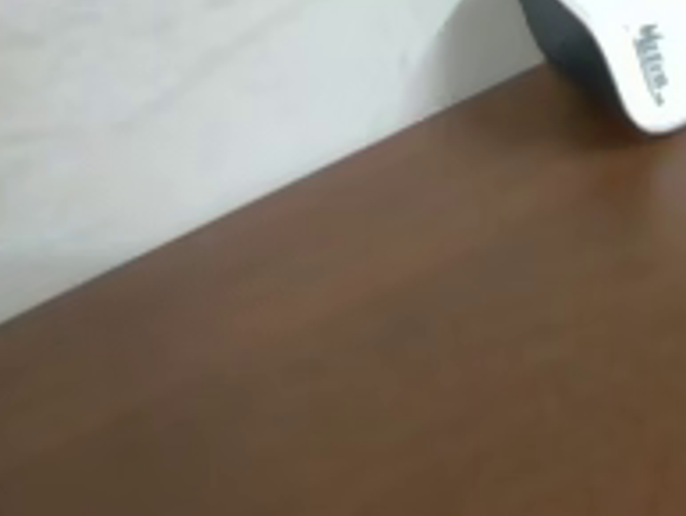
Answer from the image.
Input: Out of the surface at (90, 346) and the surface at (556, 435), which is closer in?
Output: Looks like the surface at (556, 435).
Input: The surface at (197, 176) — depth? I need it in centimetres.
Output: Approximately 62.9 cm.
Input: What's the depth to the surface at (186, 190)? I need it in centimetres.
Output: Looks like 63.0 cm.
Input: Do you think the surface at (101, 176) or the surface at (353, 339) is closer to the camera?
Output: The surface at (353, 339), I think.
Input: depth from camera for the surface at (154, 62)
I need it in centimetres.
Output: Estimated at 59.8 cm.
